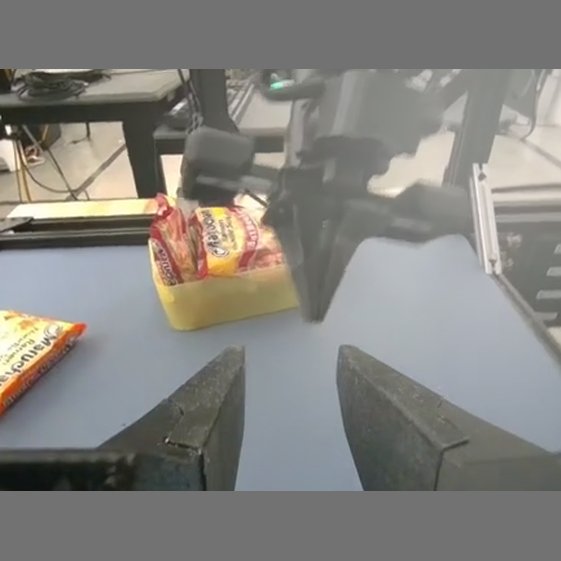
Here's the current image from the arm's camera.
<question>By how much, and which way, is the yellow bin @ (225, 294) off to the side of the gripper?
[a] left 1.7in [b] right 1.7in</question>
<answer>a</answer>
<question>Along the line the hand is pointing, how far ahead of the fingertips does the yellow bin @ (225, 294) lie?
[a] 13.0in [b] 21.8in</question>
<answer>a</answer>
